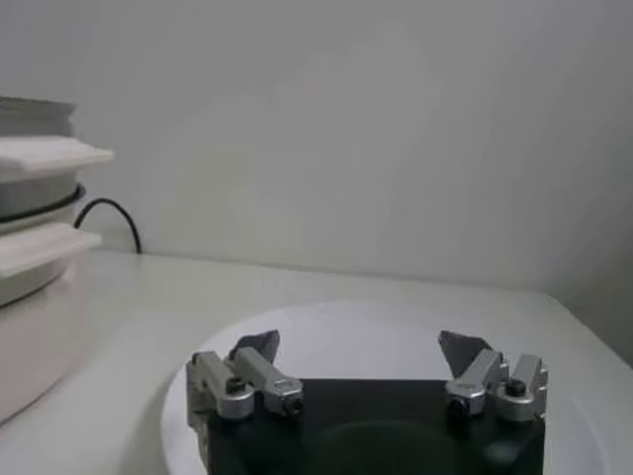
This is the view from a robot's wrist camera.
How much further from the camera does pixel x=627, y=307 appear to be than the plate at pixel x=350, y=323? Approximately 18.8 centimeters.
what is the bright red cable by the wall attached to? the cable is black, not red
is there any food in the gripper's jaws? no, the jaws are open and there's nothing between them.
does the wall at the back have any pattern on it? it looks plain, with just some soft shading and no pattern.
